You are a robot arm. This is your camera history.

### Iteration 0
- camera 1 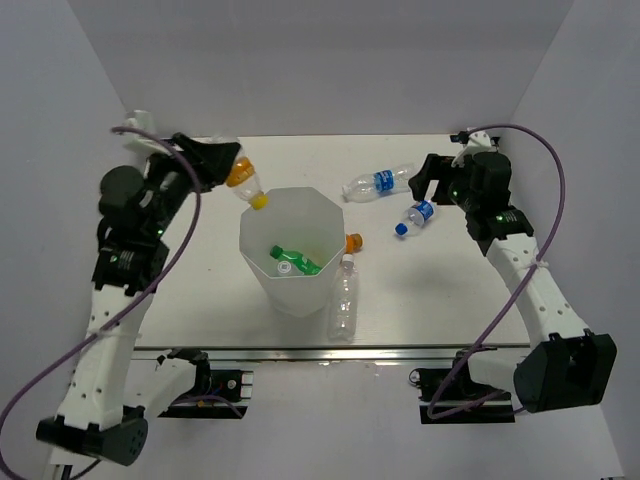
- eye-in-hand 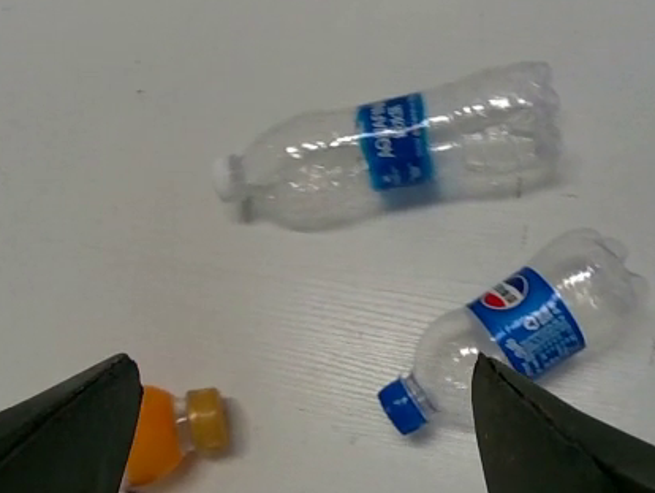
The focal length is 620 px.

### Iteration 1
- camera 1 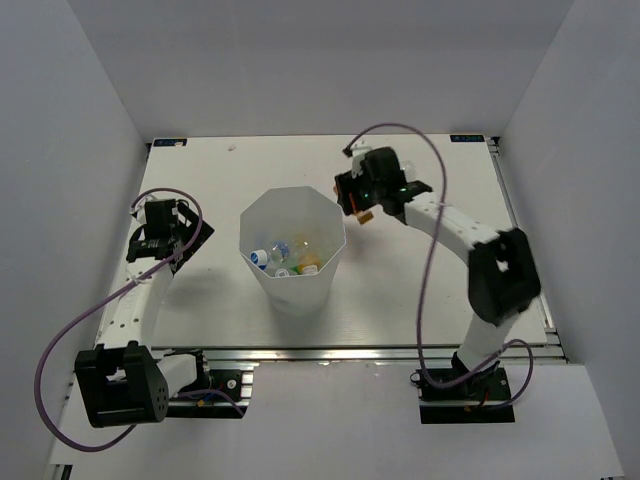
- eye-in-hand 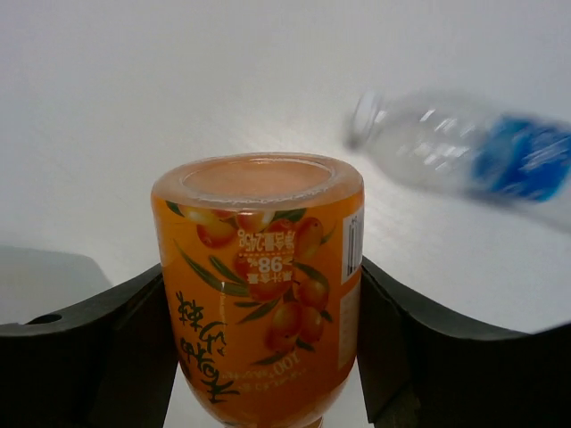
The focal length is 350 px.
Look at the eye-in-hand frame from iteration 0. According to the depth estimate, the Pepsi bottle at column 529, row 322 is 32.2 cm from the camera.
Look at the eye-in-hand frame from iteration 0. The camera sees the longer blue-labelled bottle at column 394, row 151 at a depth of 38.8 cm.
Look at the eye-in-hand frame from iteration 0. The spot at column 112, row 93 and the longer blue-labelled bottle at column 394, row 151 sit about 27.8 cm from each other.
